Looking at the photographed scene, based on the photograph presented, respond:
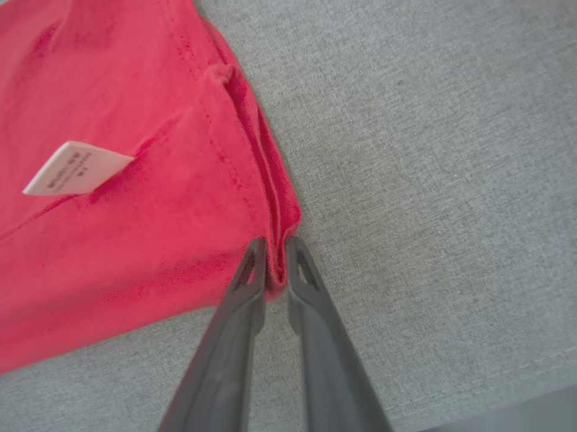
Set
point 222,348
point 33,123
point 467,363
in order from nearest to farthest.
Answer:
point 222,348
point 467,363
point 33,123

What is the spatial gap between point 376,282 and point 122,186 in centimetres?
12.9

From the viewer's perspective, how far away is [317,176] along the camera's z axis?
0.417 feet

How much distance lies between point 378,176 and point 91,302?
0.150 meters

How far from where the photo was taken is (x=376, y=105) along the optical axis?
127 mm

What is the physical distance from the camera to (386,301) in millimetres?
115

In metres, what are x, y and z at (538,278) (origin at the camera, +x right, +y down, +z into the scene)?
(0.093, 0.023, 0.107)

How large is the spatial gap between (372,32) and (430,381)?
148 millimetres

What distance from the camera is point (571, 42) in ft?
0.380

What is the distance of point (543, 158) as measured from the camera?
11.1 cm

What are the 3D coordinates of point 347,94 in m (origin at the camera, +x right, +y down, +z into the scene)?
(0.025, -0.052, 0.131)

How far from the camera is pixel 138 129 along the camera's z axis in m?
0.150

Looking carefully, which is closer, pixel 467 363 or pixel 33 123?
pixel 467 363

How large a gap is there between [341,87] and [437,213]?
6.7cm

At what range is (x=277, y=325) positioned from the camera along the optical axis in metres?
0.121

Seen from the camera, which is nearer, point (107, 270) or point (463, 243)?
point (463, 243)

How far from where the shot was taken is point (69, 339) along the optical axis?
14.4 cm

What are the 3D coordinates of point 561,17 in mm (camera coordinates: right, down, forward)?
(111, -81, 119)

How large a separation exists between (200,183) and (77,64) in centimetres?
11.0

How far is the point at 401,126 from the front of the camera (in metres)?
0.123

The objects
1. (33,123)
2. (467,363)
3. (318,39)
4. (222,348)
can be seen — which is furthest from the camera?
(33,123)

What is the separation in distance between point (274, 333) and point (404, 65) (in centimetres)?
12.6

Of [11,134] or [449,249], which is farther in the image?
[11,134]
